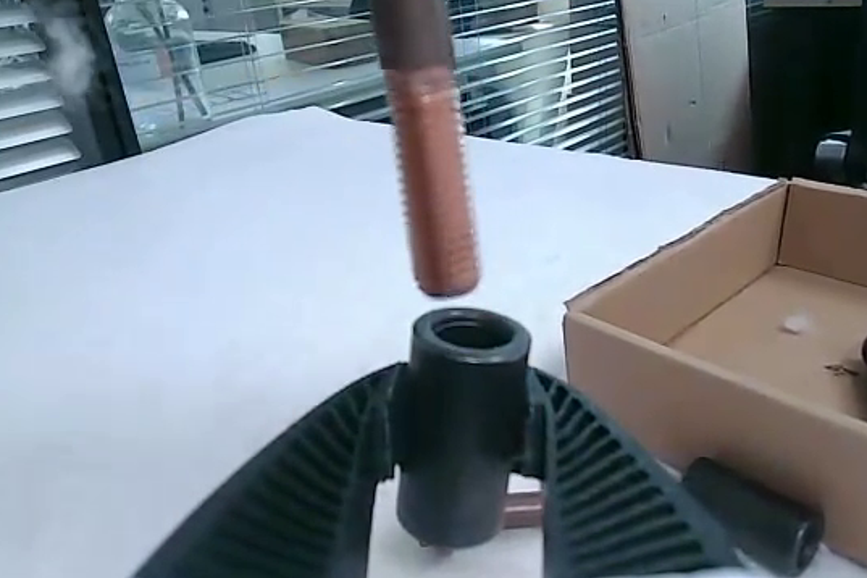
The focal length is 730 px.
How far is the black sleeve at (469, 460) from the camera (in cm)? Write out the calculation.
Actual size ≈ 4.1 cm
Edge pixels: (460, 307), (474, 544)
Size in pixels = √((474 − 460)² + (544 − 307)²) = 237 px
Depth = focal length × actual size / size in pixels = 730 × 4.1 / 237 = 12.6 cm
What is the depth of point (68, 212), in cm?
57.2
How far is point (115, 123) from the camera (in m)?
0.807
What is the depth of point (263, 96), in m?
1.048
